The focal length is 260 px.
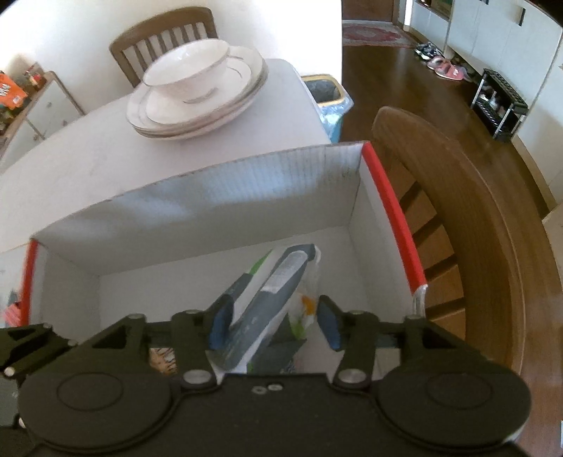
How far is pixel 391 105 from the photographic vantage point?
1.34m

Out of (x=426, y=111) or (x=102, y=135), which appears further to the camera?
(x=426, y=111)

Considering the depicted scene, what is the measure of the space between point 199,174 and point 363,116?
1452mm

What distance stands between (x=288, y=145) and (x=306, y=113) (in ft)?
0.20

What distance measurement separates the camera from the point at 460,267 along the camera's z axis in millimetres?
237

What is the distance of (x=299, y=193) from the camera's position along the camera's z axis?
0.18m

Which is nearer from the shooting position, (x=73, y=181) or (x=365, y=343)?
(x=365, y=343)

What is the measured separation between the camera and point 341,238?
0.23 metres

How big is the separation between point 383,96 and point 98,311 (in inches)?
68.62

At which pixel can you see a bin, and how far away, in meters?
(327, 98), 1.018 meters

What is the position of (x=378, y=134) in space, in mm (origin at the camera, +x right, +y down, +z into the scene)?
(133, -139, 305)

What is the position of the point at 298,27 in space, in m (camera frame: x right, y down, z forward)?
(0.090, -0.871, 0.803)

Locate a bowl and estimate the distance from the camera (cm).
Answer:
(196, 91), 27.0 cm

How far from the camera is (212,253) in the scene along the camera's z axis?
0.790 feet

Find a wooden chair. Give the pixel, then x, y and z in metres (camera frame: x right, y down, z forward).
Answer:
(474, 227), at (0.196, -0.013, 0.206)

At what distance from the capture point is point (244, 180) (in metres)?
0.16

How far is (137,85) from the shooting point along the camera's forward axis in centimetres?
87.7

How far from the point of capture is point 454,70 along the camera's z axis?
4.427 feet

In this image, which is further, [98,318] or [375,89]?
[375,89]

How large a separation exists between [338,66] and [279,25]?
1.147 feet
